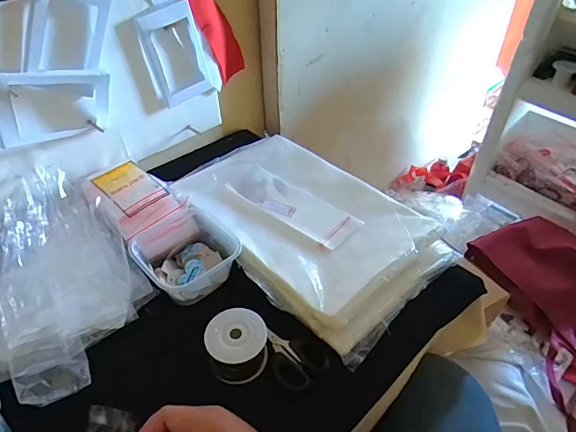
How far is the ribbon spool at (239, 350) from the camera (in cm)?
47.2
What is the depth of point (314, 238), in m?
0.601
